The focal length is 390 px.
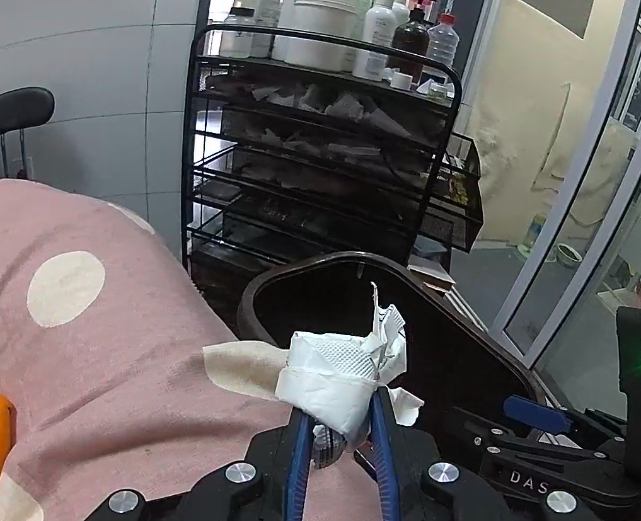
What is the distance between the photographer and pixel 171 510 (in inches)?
2.62

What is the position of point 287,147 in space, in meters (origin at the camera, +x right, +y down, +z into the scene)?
(-0.059, -0.201, 0.663)

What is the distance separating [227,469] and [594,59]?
86.43 inches

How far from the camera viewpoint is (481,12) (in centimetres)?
119.1

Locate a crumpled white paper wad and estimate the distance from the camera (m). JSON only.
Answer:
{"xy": [340, 376], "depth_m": 0.111}

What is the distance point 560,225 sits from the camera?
1.028 m

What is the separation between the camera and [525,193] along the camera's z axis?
1802mm

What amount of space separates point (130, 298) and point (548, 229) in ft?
3.885

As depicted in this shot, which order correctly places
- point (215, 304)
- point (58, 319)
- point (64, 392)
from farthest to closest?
point (215, 304) → point (58, 319) → point (64, 392)

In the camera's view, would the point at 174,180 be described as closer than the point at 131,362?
No

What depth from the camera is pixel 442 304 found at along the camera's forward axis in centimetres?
41.3

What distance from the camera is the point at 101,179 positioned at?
117.6 cm

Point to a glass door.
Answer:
(625,131)

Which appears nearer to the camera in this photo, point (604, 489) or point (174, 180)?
point (604, 489)

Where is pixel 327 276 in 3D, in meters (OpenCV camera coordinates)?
(0.008, 0.018, 0.450)

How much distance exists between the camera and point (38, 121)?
0.884 m

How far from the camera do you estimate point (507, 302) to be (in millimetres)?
1248

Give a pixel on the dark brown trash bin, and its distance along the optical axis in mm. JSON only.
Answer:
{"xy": [462, 357], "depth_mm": 395}

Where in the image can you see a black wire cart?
(323, 156)

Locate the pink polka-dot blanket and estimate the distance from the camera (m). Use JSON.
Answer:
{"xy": [91, 357], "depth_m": 0.202}

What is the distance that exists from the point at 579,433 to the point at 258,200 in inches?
27.21

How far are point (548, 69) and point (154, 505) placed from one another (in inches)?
76.65
